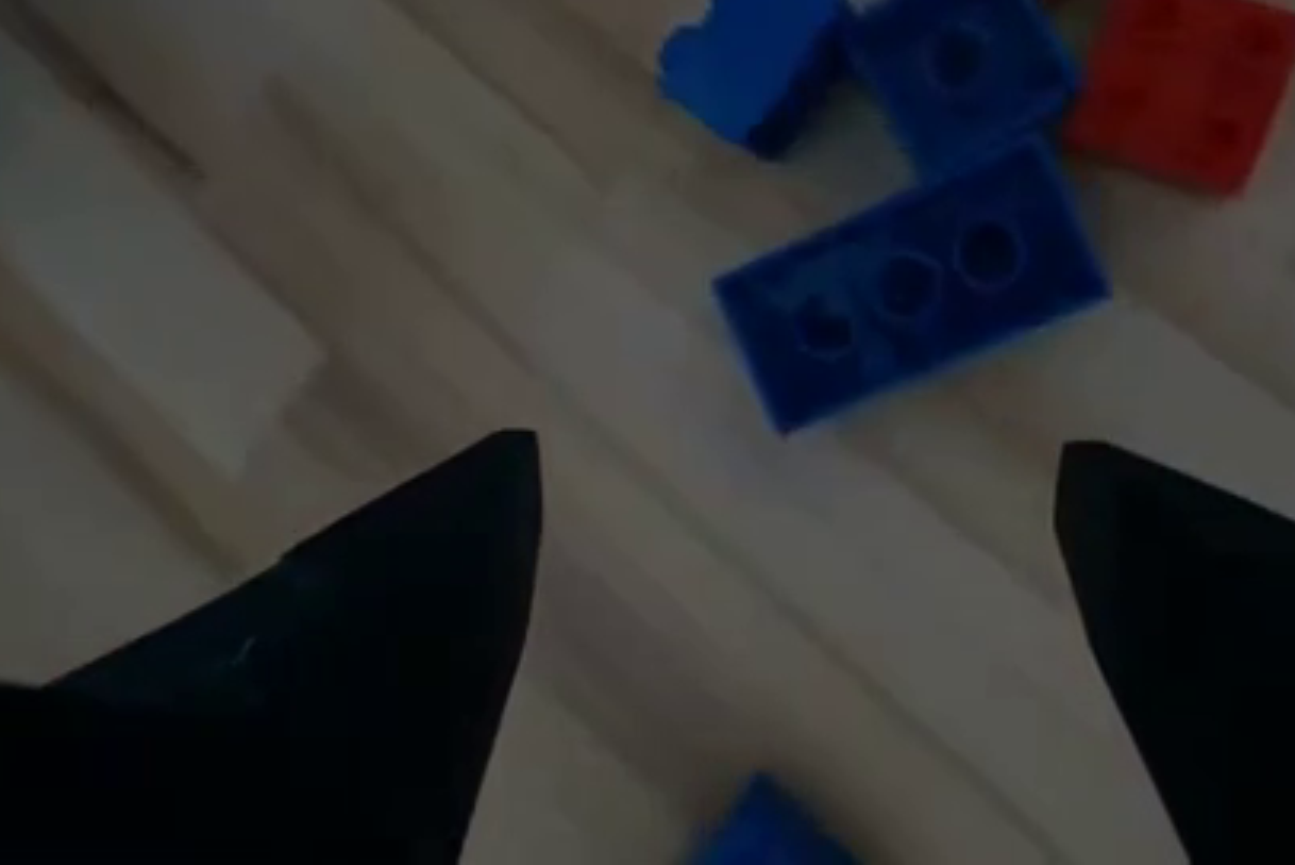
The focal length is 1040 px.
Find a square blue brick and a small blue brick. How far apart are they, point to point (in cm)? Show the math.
Square blue brick: at (964, 62), depth ≈ 18.1 cm
Small blue brick: at (955, 263), depth ≈ 18.0 cm
Gap in the image plane ≈ 3.5 cm
Depth gap = 18.1 − 18.0 = 0.1 cm
Total distance = √(gap in the image plane² + depth gap²) = √(3.5² + 0.1²) = 3.5 cm
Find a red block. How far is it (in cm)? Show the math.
Location: (1197, 49)
Edge pixels: (1093, 51), (1274, 111)
Apparent size = √((1274 − 1093)² + (111 − 51)²) = 191 px
Actual size ≈ 3.1 cm
Distance from the camera = focal length × actual size / apparent size = 1040 × 3.1 / 191 = 16.9 cm
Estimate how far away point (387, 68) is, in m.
0.232
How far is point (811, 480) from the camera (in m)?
0.211
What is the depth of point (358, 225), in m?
0.234
